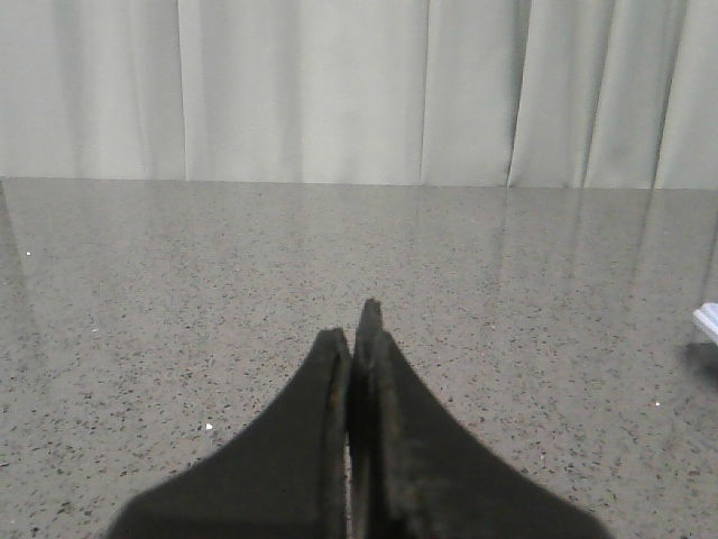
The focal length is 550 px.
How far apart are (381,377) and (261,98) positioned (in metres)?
0.67

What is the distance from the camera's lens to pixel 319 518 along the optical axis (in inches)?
2.19

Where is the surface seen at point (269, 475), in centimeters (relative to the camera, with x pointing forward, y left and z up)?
(6.4, 1.0, -2.7)

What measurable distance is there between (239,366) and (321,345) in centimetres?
21.7

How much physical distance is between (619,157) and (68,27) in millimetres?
723

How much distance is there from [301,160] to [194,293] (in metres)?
0.37

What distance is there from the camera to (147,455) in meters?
0.24

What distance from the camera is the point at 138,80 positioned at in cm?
70.4

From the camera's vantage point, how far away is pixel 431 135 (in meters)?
0.72

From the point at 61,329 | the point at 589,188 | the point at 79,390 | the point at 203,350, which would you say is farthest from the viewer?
the point at 589,188

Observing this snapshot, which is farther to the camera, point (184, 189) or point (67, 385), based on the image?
point (184, 189)

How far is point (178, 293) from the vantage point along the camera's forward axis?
407 mm

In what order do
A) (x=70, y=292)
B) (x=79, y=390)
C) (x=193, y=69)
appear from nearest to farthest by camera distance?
(x=79, y=390), (x=70, y=292), (x=193, y=69)

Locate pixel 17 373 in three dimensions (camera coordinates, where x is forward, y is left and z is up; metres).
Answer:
(0.305, 0.188, -0.071)

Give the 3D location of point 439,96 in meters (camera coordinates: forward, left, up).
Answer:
(0.706, -0.102, 0.190)

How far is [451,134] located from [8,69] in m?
0.57

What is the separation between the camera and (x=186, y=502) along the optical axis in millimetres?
57

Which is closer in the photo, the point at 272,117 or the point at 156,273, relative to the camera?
the point at 156,273

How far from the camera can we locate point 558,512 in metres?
0.06

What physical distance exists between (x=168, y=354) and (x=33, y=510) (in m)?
0.12

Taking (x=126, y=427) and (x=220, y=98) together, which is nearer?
(x=126, y=427)

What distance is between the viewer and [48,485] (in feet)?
0.74

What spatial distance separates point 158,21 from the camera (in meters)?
0.68
